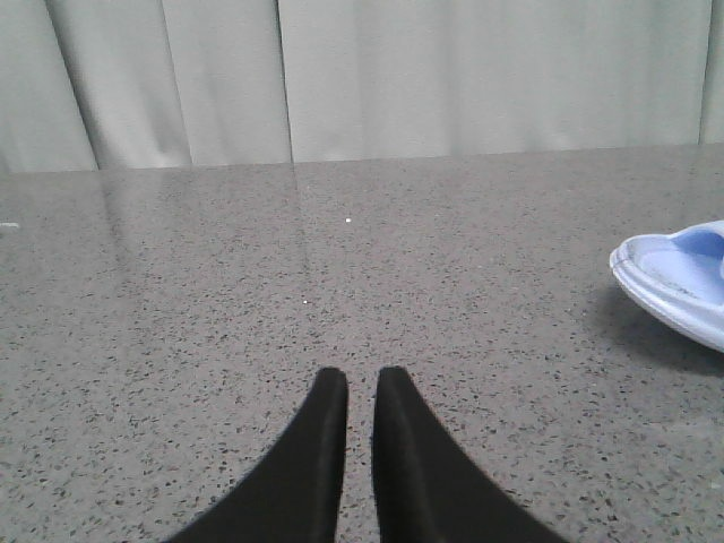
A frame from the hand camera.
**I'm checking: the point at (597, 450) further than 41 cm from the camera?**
no

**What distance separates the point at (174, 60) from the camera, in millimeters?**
594

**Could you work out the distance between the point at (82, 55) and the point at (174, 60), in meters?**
0.099

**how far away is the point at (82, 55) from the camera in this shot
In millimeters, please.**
598

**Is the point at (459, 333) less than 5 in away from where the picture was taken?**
no

